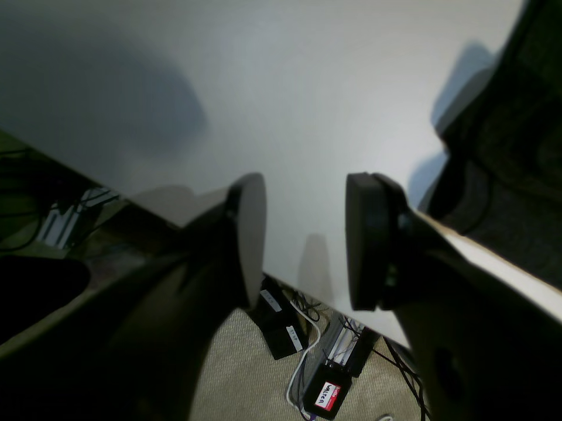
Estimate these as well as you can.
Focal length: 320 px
Depth reading at the point at (538, 272)? (in mm) Roughly is fine.
196 millimetres
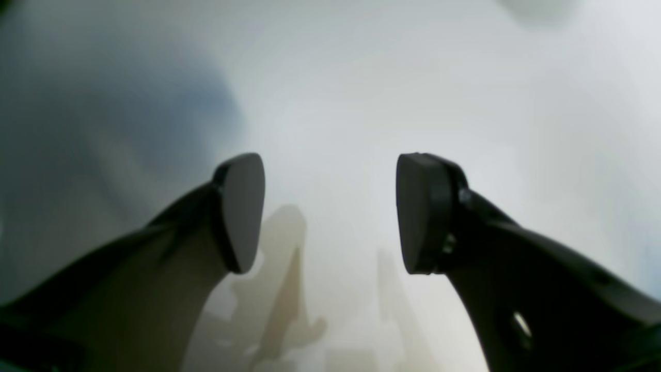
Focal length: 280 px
Depth reading at the point at (94, 188)? (in mm) Roughly is fine.
208 millimetres
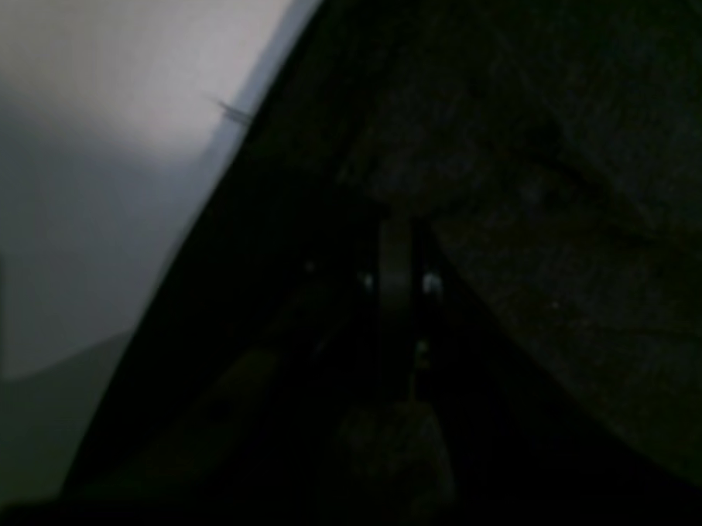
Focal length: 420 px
Depth reading at the point at (65, 12)? (in mm) Roughly is fine.
104 millimetres
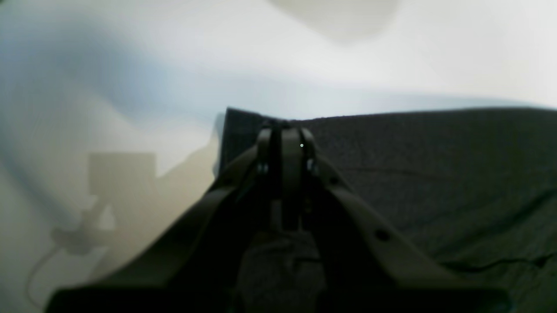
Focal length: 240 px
Depth reading at the point at (18, 82)? (in mm) Roughly is fine.
191 millimetres
